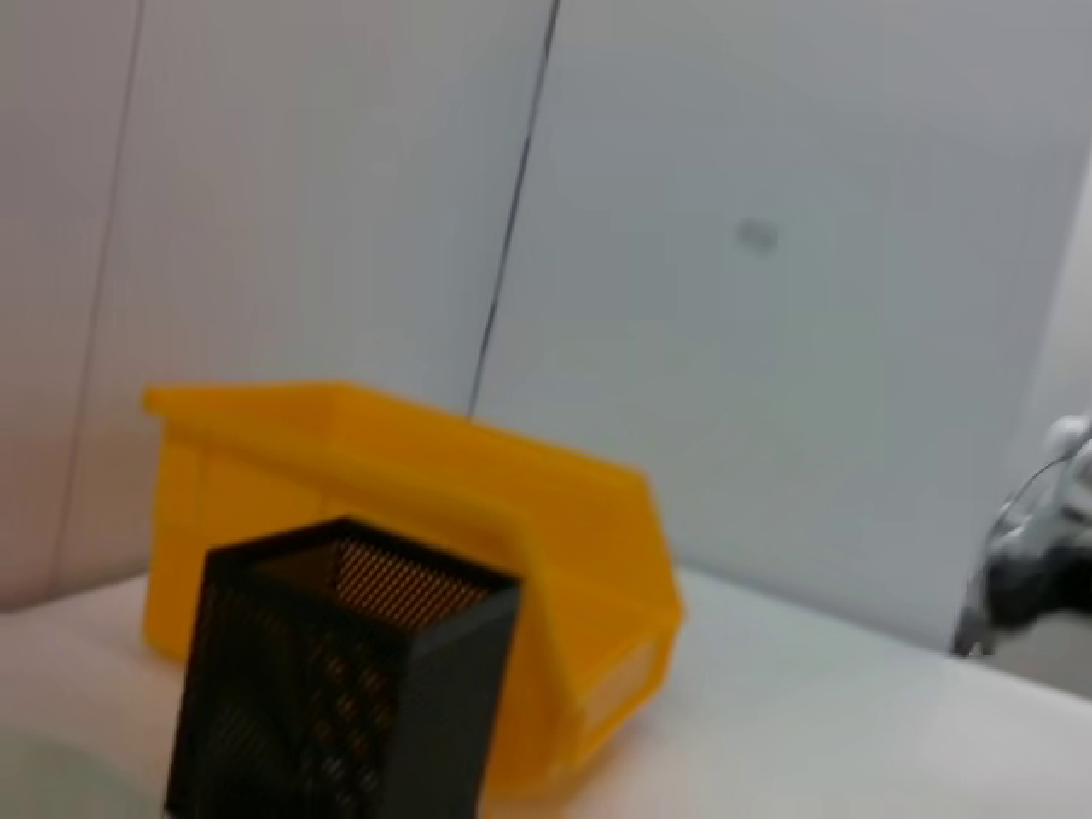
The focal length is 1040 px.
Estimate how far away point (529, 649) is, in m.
0.36
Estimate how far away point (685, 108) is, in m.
0.77
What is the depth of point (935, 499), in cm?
72.9
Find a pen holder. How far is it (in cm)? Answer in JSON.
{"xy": [333, 685], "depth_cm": 27.4}
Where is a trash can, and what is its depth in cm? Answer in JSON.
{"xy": [514, 514], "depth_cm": 36.5}
